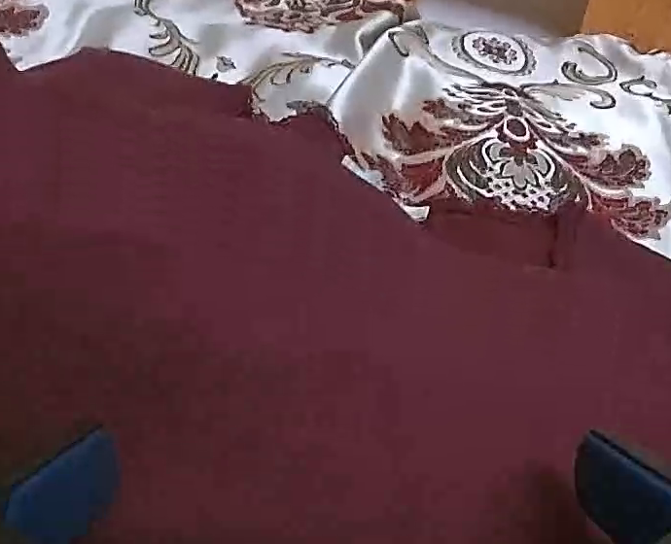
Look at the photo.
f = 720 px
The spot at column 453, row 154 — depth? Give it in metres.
The camera is separated from the spot at column 453, row 154 by 0.366 m.
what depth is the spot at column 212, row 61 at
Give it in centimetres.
From where the picture was taken, the spot at column 212, row 61 is about 42.6 cm away.
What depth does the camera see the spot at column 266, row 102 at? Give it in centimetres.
From the viewpoint of this photo, the spot at column 266, row 102 is 39.5 cm away.
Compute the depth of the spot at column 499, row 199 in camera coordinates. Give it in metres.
The range from the camera to the spot at column 499, row 199 is 0.351 m.
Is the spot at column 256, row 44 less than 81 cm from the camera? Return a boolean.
True
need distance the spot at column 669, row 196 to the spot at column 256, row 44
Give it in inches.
The segment joining the spot at column 669, row 196 and the spot at column 256, row 44 has a length of 10.7 in.
